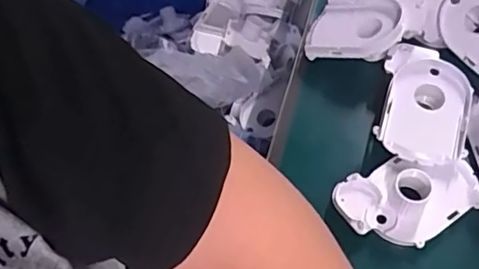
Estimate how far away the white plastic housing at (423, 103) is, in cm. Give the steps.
Edges: (423, 47), (423, 162)
True size ≈ 8.9 cm
Size in pixels = 162 − 47 = 115 px
Focal length ≈ 560 px
Distance from the camera = focal length × true size / size in pixels = 560 × 8.9 / 115 = 43.3 cm
